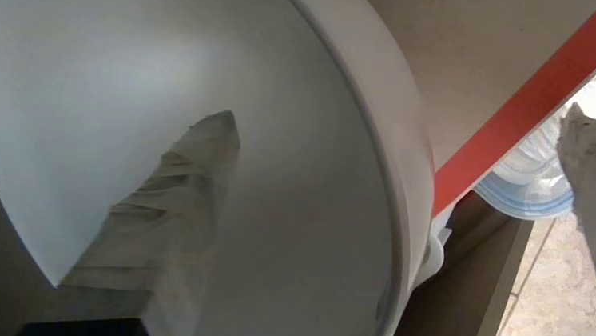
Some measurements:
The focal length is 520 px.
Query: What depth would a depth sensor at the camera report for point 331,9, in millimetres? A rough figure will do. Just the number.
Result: 92
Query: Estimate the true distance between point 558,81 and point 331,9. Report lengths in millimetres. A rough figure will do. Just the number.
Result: 63
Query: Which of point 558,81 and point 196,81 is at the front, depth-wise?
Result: point 558,81
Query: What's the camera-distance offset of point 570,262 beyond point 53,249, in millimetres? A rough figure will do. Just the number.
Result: 490
